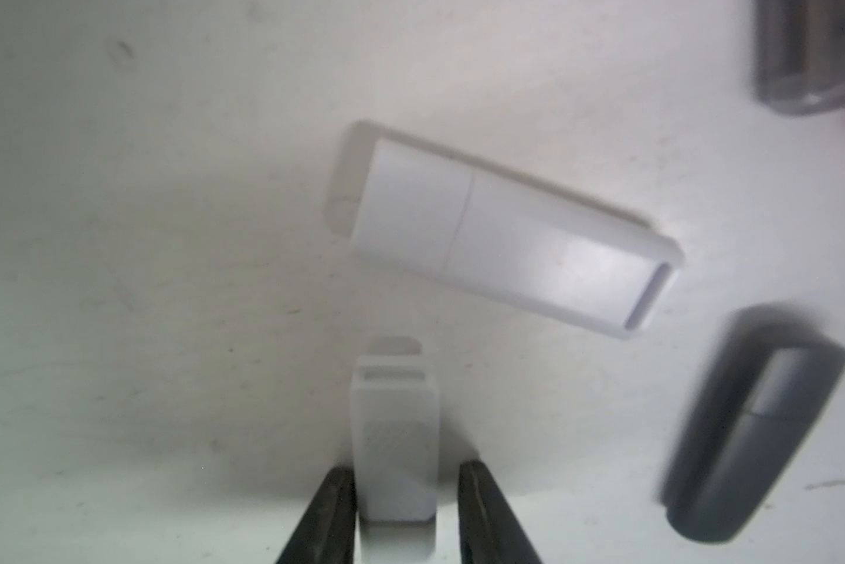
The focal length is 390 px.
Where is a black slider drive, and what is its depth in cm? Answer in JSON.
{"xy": [774, 381], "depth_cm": 7.3}
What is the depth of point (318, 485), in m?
0.095
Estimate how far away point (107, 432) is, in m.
0.088
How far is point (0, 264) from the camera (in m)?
0.073
